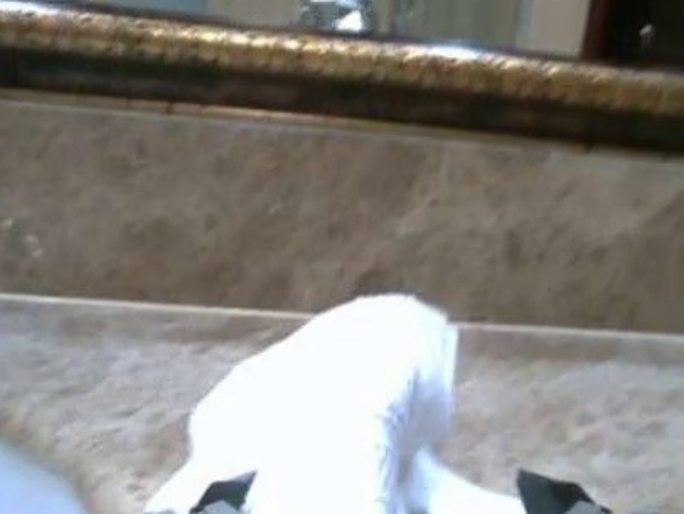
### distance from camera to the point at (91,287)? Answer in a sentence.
The camera depth at the point at (91,287) is 33.1 centimeters.

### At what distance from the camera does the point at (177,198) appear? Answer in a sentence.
The point at (177,198) has a depth from the camera of 32.2 centimeters.

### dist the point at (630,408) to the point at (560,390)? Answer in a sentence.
From the point at (630,408) to the point at (560,390) it is 3.3 centimeters.

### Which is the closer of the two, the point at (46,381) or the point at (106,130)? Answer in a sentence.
Depth-wise, of the point at (46,381) and the point at (106,130), the nearer is the point at (46,381).

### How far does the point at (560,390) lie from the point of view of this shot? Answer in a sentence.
The camera depth at the point at (560,390) is 26.6 centimeters.

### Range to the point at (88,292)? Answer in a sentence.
In this image, the depth of the point at (88,292) is roughly 33.1 centimeters.

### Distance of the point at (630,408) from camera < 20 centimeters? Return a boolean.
false

